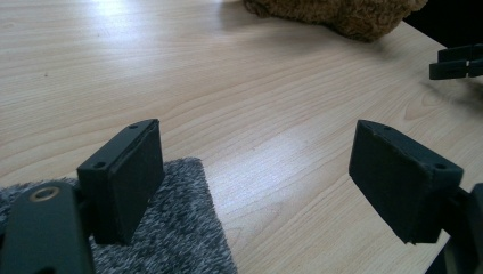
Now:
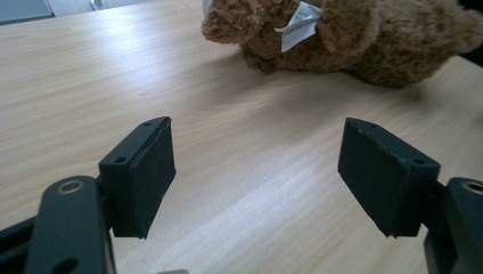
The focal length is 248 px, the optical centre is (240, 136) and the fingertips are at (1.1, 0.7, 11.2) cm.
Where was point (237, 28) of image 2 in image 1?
out of view
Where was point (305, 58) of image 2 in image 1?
[293, 5]
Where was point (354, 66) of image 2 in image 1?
[332, 19]
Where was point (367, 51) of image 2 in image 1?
[342, 4]
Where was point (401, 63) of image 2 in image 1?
[367, 13]
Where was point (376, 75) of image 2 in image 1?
[348, 26]
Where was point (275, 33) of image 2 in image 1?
out of view
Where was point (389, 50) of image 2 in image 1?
[358, 2]
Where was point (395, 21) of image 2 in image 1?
out of view
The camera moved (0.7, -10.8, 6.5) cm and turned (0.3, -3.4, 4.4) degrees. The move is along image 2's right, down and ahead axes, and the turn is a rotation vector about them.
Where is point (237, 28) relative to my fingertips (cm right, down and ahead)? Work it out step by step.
Match in image 1: out of view, so can't triangulate
Depth ≈ 23.6 cm
Right of the camera = (x - centre x) · depth / focal length = (237 - 240) · 23.6 / 248 = -0.3 cm
Down from the camera = (y - centre y) · depth / focal length = (28 - 136) · 23.6 / 248 = -10.3 cm
Offset = (right, down, depth) - fingertips = (-0.3, -10.3, 23.6) - (1.1, 0.7, 11.2) = (-1.4, -11.0, 12.4) cm
Would closing now pinch that exact spot? no
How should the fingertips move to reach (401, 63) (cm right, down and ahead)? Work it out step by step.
Match in image 1: (367, 13)
Lens distortion: small
Corrected for the turn = (367, 13) rotated by (-0.3, 3.4, -4.4) degrees = (376, 1)
Parallax in y = 1 - 63 = -62 px
Pixels from centre = 1 - 136 = -135 px
Depth = (focal length · move down - pixels from centre · move ahead) / parallax = (248 · (-10.8) - (-135) · 6.5) / (-62) = (-2678.4 - (-877.5)) / (-62) = -1800.9 / (-62) = 29.0 cm
Right of the camera ≈ 19.1 cm
Down from the camera ≈ -8.7 cm
Offset = (right, down, depth) - fingertips = (19.1, -8.7, 29.0) - (1.1, 0.7, 11.2) = (18.0, -9.4, 17.8) cm
Would closing now pinch that exact spot? no
